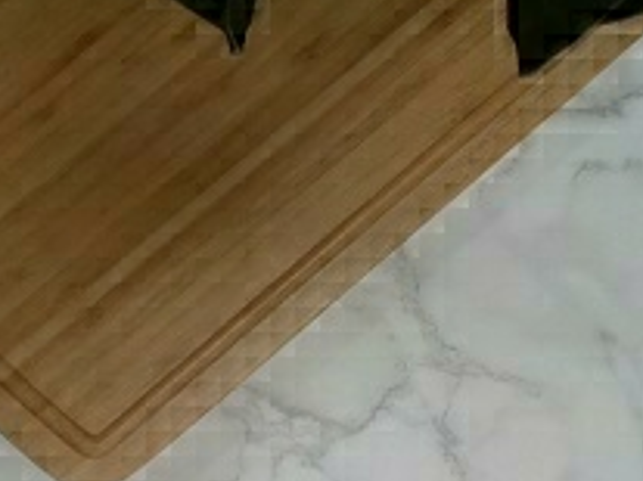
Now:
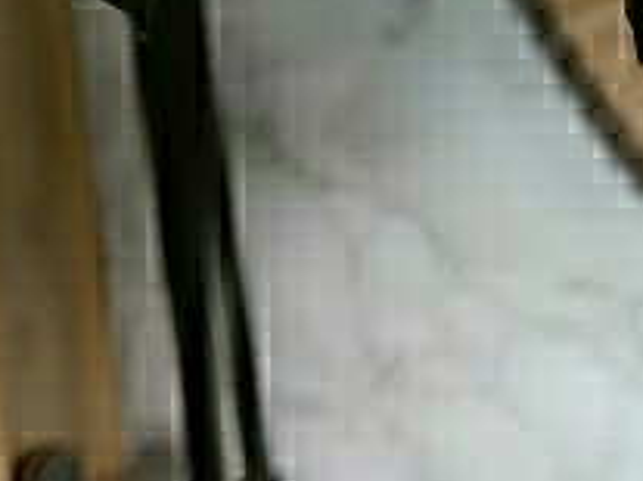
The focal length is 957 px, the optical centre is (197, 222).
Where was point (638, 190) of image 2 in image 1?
out of view
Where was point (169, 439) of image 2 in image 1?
out of view
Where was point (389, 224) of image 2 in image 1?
out of view
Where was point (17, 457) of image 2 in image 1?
out of view
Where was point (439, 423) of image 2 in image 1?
out of view
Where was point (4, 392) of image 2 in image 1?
out of view
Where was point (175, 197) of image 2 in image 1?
out of view
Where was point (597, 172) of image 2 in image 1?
out of view
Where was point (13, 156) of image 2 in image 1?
out of view
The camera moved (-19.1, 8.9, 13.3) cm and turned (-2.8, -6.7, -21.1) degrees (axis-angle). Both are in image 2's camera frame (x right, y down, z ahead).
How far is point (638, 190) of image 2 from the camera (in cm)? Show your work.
In image 1: out of view, so can't triangulate
Depth ≈ 31.9 cm
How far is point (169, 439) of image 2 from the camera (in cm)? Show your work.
In image 1: out of view, so can't triangulate
Depth ≈ 33.2 cm
